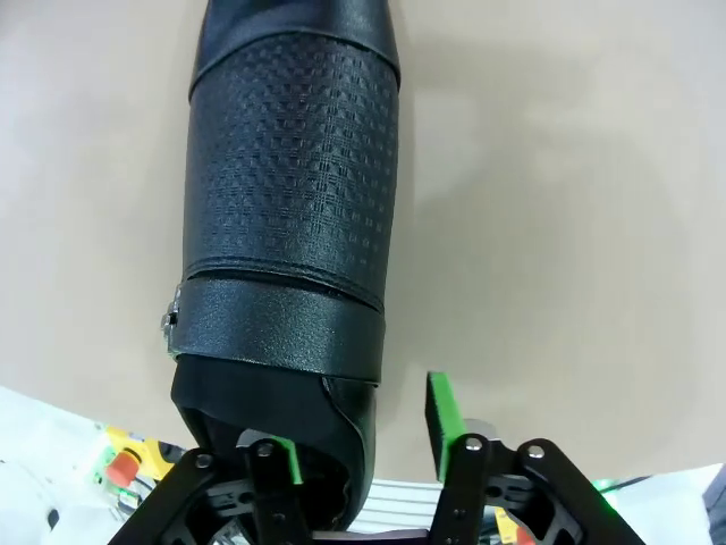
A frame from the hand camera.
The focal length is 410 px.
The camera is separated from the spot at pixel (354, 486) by 11.3 cm.
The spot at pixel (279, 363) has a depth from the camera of 10.6 cm.
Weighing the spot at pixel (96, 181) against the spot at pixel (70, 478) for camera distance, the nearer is the spot at pixel (96, 181).
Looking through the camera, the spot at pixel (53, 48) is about 16.0 cm away.
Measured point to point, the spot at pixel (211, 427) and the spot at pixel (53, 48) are 22.8 cm apart.
